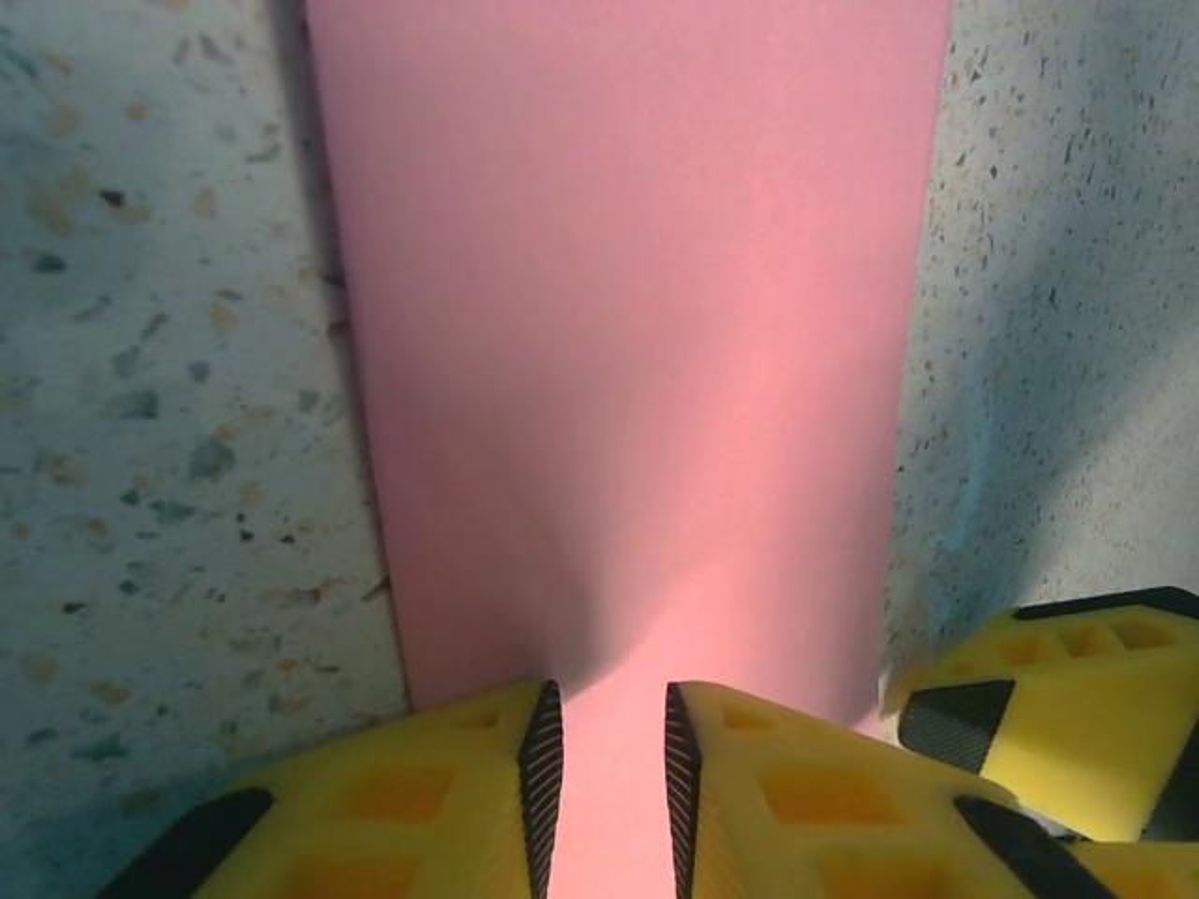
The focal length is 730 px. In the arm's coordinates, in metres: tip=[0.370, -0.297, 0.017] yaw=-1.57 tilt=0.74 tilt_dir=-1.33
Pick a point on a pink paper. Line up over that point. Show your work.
Pink paper: at (630, 220)
Where the gripper would land: (580, 694)
Error right in the image ≈ 0.007 m
Error up in the image ≈ 0.061 m
Image right, in the arm's axes = (cos(yaw), sin(yaw)) = (cos(-1.57), sin(-1.57)) = (0.001, -1.000)
Image up, in the arm's axes = (-sin(yaw), cos(yaw)) = (1.000, 0.001)
Move = error right × image right + error up × image up = 0.007 × (0.001, -1.000) + 0.061 × (1.000, 0.001) = (0.061, -0.007) m
New position = tip + move = (0.370, -0.297) + (0.061, -0.007) = (0.431, -0.304) m
Distance to move = √(0.061² + (-0.007)²) = 0.061 m
Lined up to begin with (within 0.02 m)? 0.061 ≥ 0.02, so no
